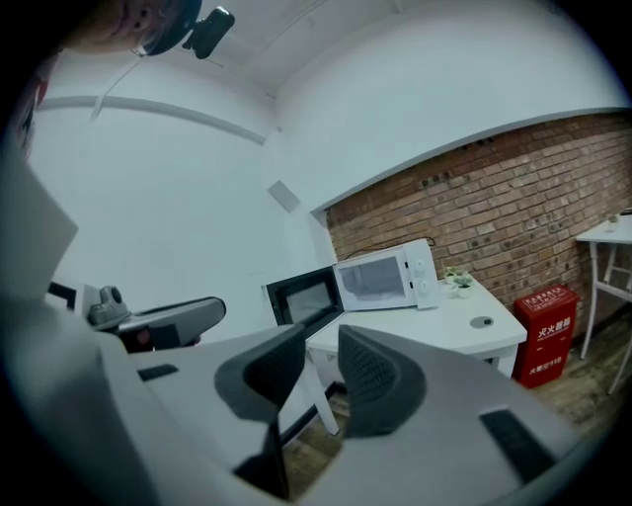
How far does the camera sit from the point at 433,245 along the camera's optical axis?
2.402 ft

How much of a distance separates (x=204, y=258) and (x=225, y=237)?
0.161 m

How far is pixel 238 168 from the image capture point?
0.892 meters

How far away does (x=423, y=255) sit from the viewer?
17.63 inches

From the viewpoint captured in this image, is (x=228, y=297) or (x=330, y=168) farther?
(x=330, y=168)

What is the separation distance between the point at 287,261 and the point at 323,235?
1.095 ft

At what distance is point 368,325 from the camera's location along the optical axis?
51.6cm

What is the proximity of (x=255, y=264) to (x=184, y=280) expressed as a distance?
38.3cm

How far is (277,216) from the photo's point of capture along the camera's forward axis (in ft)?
3.434

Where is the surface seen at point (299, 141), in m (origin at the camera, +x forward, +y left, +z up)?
(1.027, 0.142, 0.912)

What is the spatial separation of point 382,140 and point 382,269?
71.7 centimetres

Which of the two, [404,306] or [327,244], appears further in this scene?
[327,244]

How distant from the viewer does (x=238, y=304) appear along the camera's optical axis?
2.265 feet

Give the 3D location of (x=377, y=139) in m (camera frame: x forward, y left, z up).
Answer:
(0.693, -0.346, 0.659)

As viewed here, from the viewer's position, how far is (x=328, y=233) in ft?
3.842

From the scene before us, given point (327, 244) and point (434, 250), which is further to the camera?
point (327, 244)

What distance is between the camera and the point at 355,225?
103.3cm
